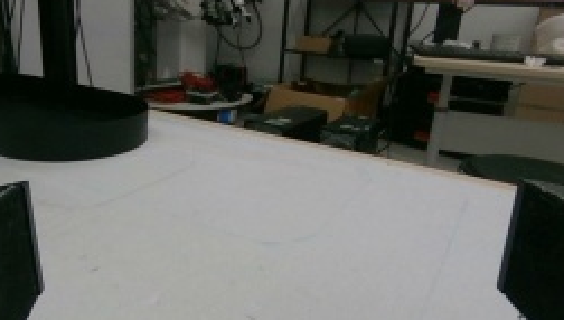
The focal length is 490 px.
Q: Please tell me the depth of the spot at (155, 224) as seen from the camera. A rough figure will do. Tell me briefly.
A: Close to 290mm.
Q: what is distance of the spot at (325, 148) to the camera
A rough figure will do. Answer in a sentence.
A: I'd estimate 474mm.
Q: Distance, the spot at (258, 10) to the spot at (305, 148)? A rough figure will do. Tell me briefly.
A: Approximately 2896mm.
